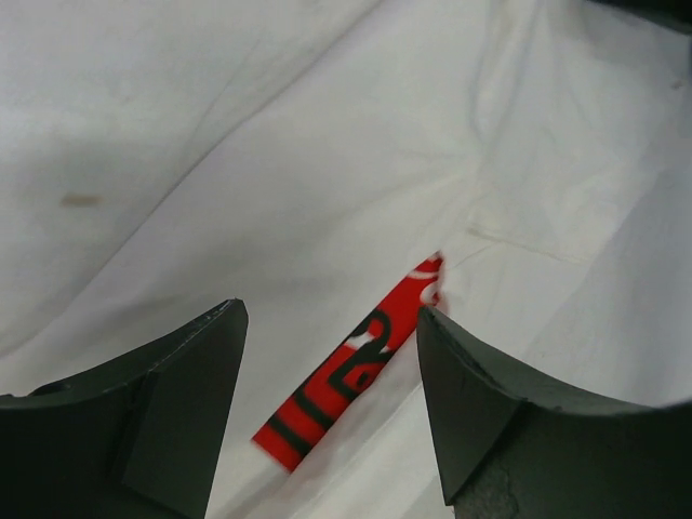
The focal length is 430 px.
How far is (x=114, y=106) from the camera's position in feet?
0.51

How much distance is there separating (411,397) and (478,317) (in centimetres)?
7.1

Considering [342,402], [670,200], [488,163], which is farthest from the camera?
[670,200]

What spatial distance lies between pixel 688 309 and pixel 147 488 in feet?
1.94

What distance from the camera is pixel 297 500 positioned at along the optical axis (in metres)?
0.23

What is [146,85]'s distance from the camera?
0.522 feet

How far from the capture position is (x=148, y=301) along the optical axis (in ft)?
0.57

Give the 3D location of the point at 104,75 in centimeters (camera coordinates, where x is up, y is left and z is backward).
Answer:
(6.8, 8.6, -15.1)

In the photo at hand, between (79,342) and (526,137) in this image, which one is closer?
(79,342)

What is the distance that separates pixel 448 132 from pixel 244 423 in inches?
7.49

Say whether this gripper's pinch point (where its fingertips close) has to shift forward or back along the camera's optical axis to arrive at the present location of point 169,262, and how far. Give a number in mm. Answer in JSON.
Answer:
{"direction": "forward", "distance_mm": 26}

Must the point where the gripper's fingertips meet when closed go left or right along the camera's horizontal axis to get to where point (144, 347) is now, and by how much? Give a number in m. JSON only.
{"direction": "left", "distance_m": 0.042}

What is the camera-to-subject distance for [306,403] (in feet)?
0.73

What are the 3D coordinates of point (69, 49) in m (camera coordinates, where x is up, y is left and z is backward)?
(0.074, 0.095, -0.145)

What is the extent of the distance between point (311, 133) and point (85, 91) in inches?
3.58

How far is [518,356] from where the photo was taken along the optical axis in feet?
1.04

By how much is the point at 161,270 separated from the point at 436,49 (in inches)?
7.08

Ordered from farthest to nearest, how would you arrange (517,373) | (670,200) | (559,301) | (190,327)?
1. (670,200)
2. (559,301)
3. (190,327)
4. (517,373)

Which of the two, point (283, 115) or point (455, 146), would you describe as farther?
point (455, 146)

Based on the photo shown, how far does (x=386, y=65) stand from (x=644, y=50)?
0.856ft

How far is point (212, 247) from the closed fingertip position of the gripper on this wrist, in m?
0.07

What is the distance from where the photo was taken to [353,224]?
21.9cm

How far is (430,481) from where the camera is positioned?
29.2 centimetres

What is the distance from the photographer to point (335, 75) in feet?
0.65

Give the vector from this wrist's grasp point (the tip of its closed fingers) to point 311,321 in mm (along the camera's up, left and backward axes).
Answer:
(-12, 11, -67)

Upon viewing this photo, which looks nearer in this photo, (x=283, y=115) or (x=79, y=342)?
(x=79, y=342)

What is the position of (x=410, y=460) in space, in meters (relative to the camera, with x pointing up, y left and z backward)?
(-0.128, -0.043, -0.276)
